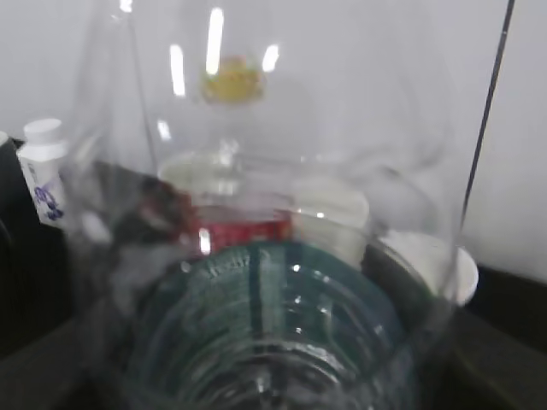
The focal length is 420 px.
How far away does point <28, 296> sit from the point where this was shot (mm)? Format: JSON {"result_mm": 378}
